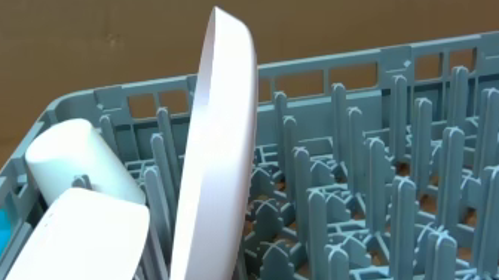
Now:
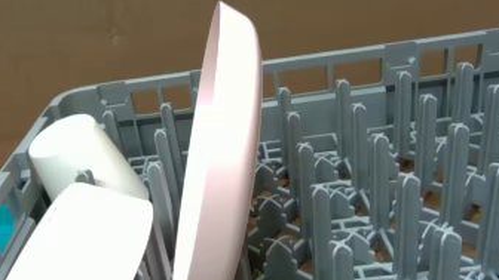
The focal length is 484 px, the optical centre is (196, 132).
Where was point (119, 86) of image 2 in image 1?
[116, 91]
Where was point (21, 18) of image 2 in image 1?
[18, 23]
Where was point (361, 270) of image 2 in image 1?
[357, 274]
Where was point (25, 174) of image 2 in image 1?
[22, 179]
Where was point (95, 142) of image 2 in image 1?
[92, 147]
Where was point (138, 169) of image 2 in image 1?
[135, 174]
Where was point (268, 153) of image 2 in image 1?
[264, 157]
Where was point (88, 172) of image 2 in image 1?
[84, 177]
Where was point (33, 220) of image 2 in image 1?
[30, 224]
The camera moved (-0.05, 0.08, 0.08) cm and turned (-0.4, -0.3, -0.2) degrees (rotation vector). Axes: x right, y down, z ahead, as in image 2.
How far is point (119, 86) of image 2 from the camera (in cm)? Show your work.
Match in image 1: (116, 91)
Lens distortion: small
Without the rotation = (116, 91) rotated by (0.4, 0.3, 0.2) degrees = (119, 87)
Shift in y = 87 − 86 = 1 px, too small to triangulate
Depth by eye ≈ 48.2 cm
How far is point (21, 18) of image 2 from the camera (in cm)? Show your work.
Match in image 1: (18, 23)
Lens distortion: small
Without the rotation = (18, 23) rotated by (0.4, 0.3, 0.2) degrees = (21, 19)
Shift in y = 19 − 18 = 1 px, too small to triangulate
Depth by eye ≈ 58.9 cm
